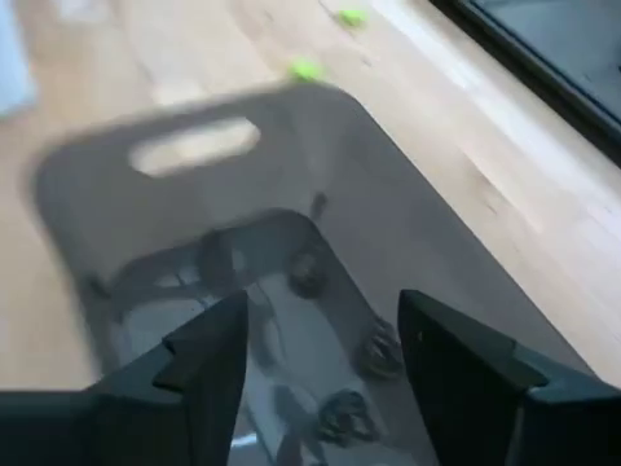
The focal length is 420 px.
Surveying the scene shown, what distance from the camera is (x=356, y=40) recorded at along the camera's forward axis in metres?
0.375

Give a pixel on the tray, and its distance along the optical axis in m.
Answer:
(406,233), 0.186 m

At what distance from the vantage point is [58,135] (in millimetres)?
254

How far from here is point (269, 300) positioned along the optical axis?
0.716ft

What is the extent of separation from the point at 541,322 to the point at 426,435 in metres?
0.084

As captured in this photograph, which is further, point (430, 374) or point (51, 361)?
point (51, 361)

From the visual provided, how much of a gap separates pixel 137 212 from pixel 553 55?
38.3 cm

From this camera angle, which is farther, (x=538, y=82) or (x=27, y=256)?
(x=538, y=82)

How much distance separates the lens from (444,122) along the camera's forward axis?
33.2 centimetres

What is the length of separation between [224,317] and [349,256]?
0.148 m

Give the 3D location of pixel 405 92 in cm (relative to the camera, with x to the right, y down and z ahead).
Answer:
(7.6, -11.3, 34.5)

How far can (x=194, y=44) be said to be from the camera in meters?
0.331

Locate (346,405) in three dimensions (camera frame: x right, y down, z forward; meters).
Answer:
(0.016, 0.080, 0.196)

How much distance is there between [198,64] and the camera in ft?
1.042

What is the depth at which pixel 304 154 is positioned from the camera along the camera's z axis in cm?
21.7

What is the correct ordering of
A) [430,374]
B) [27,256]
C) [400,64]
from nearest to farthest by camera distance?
[430,374] < [27,256] < [400,64]

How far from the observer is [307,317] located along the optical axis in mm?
217

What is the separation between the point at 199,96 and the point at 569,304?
0.274 m
